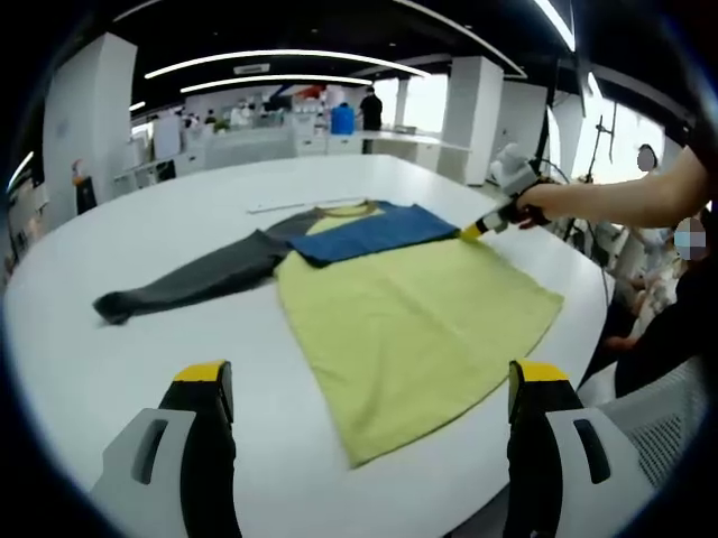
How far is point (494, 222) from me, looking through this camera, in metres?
0.363 metres
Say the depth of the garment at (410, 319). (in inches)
9.9 inches
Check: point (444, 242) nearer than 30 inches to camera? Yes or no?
yes
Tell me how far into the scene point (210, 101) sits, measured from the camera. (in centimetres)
384.5 centimetres
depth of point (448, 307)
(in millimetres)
274 millimetres
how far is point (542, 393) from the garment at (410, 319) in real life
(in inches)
7.5 inches
